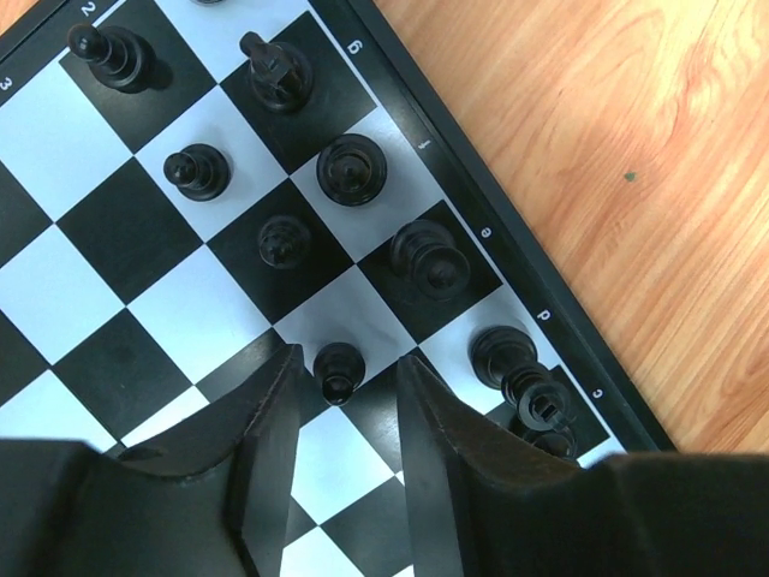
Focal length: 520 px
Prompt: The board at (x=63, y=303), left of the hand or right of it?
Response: left

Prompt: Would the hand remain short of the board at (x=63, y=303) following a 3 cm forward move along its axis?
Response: no

